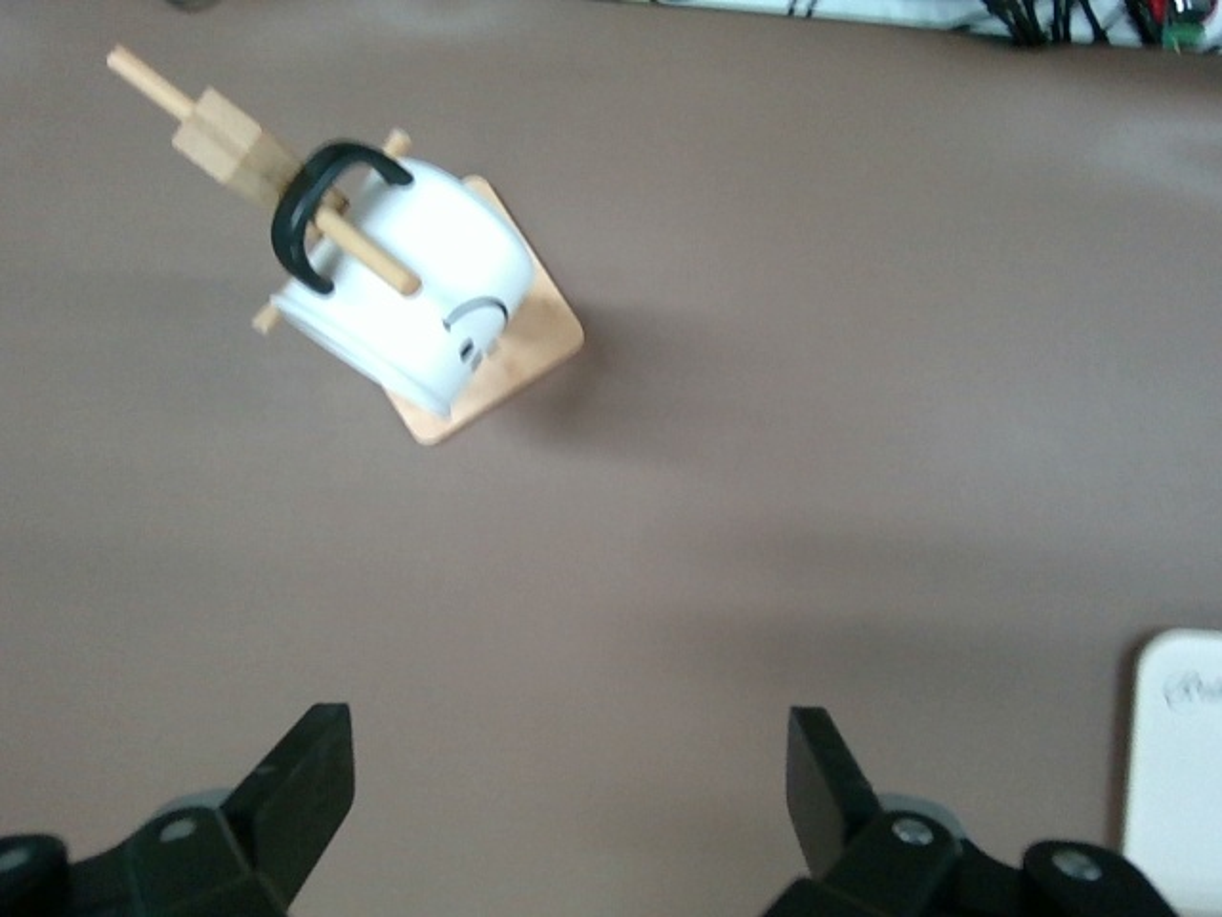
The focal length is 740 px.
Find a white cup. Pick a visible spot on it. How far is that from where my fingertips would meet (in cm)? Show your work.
Where the fingertips would meet: at (570, 746), depth ≈ 16.4 cm
White cup: at (422, 342), depth ≈ 31.7 cm
Forward = object depth − fingertip depth = 31.7 − 16.4 = 15.3 cm
Right of the fingertips ≈ -7.3 cm
Down from the fingertips ≈ -11.5 cm
Distance = √(forward² + right² + down²) = √(15.3² + (-7.3)² + (-11.5)²) = 20.5 cm
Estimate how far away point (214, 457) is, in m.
0.61
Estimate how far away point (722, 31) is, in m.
0.59
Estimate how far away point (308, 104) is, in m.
0.61
